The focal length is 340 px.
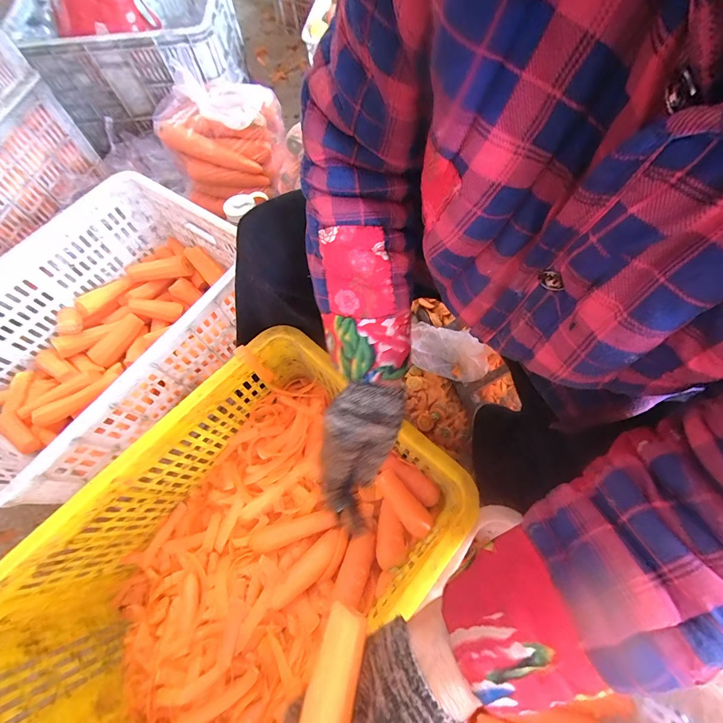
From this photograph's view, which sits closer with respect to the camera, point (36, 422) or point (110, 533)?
point (110, 533)

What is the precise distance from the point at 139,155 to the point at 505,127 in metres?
1.17

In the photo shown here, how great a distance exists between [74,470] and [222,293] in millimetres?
344

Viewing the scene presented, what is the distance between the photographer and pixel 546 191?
0.18m

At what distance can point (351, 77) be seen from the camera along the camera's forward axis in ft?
0.72

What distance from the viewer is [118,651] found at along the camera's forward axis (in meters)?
0.52

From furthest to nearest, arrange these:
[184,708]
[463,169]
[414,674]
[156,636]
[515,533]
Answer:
[156,636] → [184,708] → [515,533] → [414,674] → [463,169]

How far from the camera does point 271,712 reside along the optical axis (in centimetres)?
41.4

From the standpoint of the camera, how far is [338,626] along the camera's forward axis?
238 millimetres

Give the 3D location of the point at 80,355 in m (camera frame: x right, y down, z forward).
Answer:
(-0.566, -0.011, 0.688)

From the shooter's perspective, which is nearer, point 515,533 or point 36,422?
point 515,533

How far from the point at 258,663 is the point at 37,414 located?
546mm

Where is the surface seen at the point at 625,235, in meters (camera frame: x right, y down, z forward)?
(0.116, -0.055, 0.151)

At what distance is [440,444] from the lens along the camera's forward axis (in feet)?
2.28

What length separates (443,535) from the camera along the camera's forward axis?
38.0 centimetres

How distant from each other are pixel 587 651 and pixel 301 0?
76.85 inches

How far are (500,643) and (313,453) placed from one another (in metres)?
0.35

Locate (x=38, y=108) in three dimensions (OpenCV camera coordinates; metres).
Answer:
(-0.719, -0.564, 0.762)

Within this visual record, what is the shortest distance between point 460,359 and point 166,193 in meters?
0.66

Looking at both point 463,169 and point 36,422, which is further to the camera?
point 36,422

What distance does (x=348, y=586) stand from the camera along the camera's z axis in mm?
439

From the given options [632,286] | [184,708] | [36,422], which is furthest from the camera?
[36,422]

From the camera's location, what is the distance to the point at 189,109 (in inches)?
27.82
